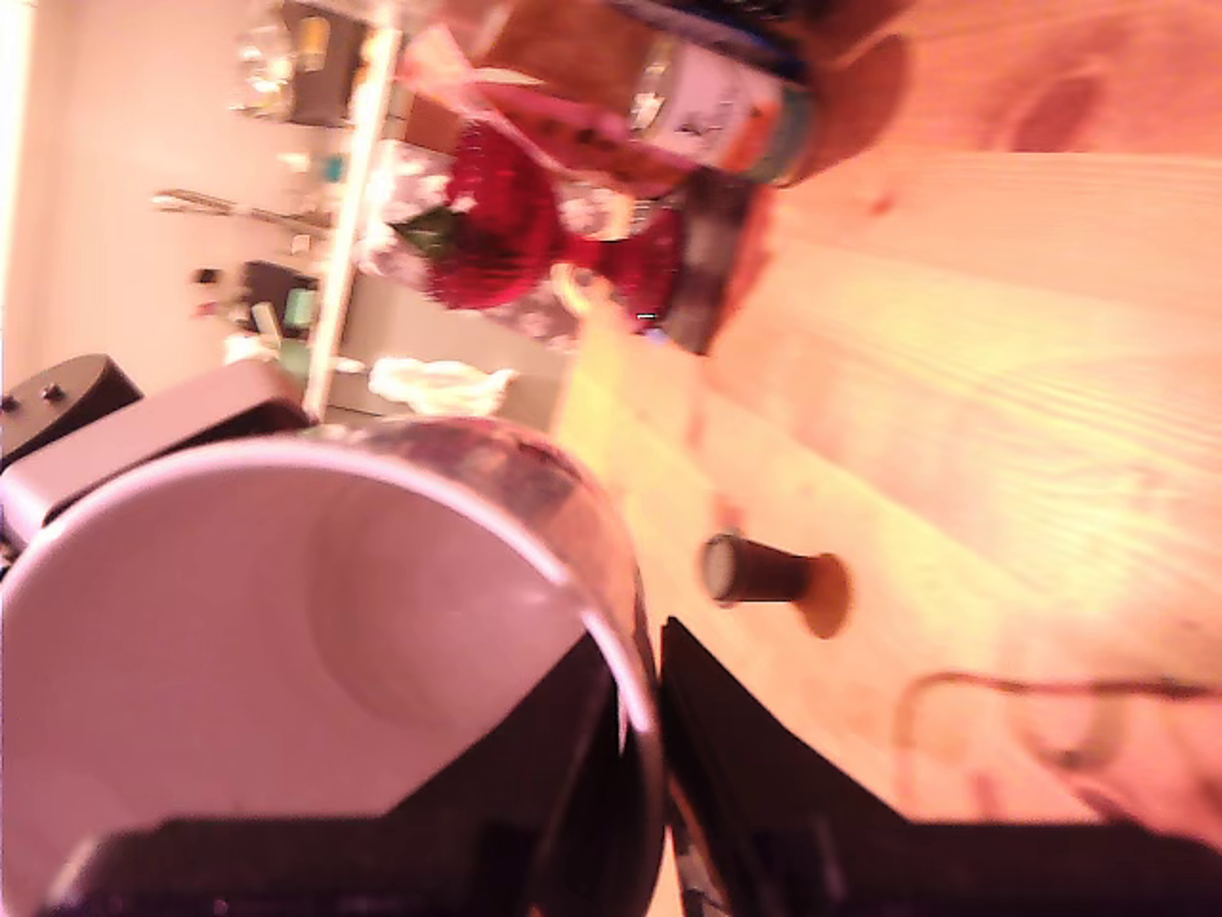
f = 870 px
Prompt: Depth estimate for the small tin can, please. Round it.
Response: 43 cm, roughly.

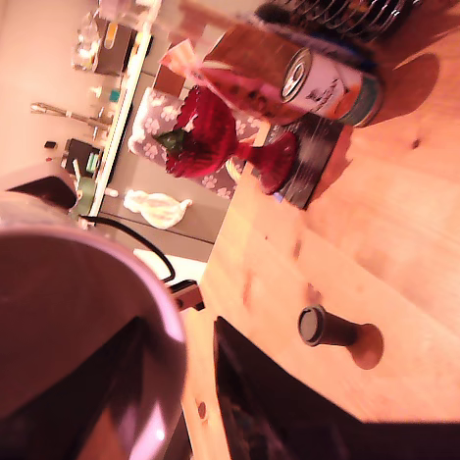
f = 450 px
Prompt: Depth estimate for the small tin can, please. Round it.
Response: 43 cm, roughly.

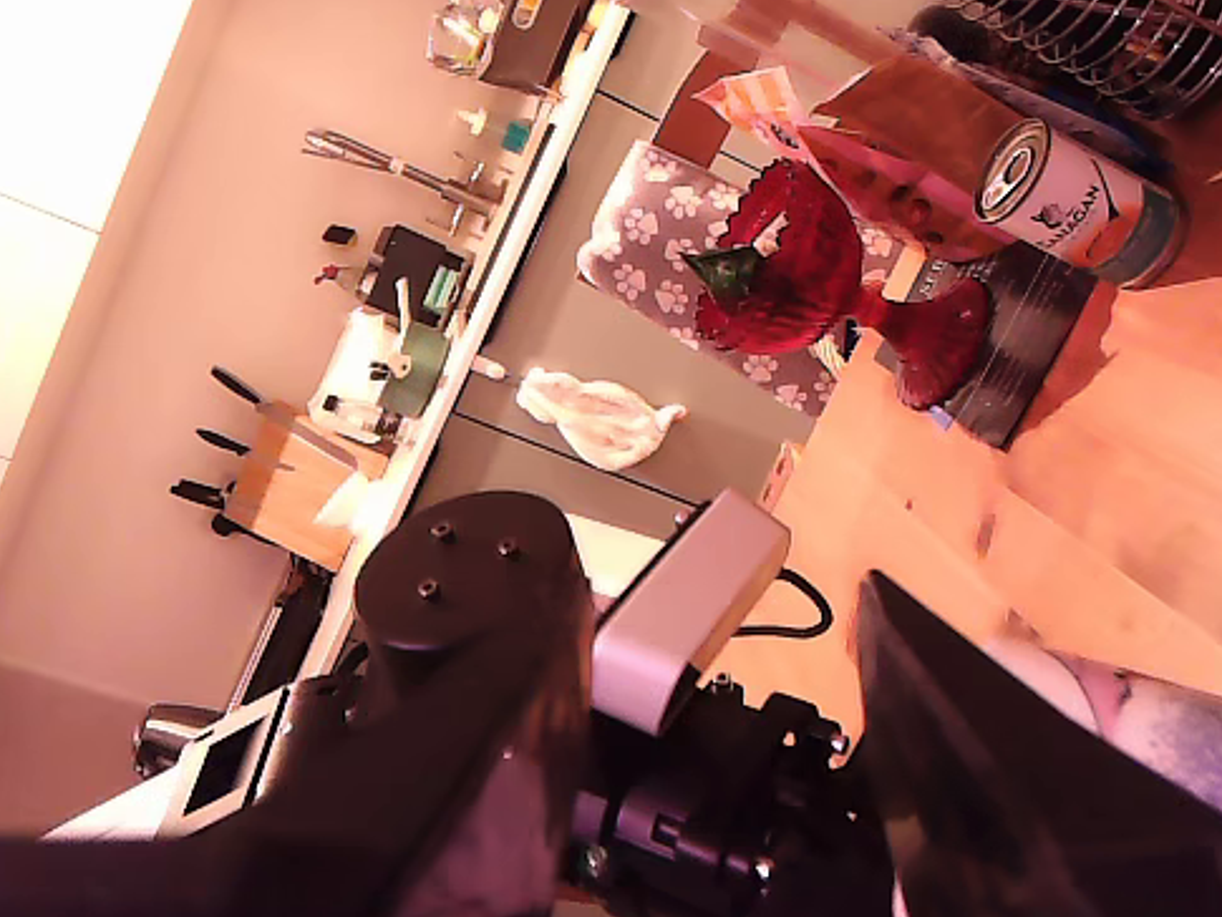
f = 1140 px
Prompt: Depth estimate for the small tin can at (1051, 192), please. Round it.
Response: 54 cm, roughly.

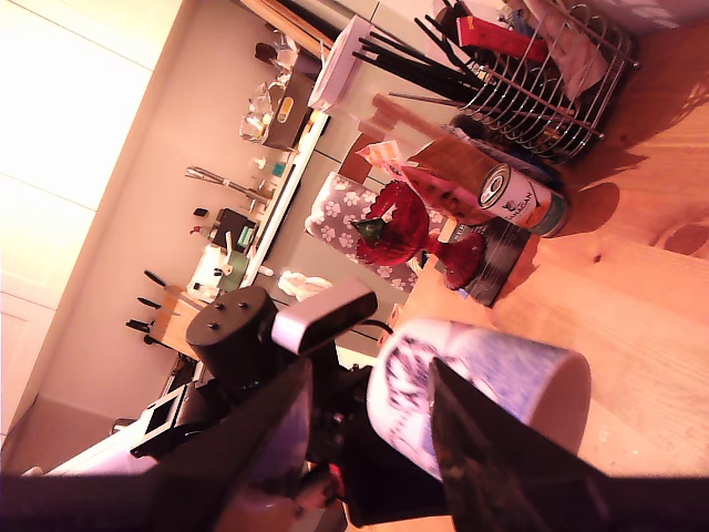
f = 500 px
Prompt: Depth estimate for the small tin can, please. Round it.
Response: 54 cm, roughly.

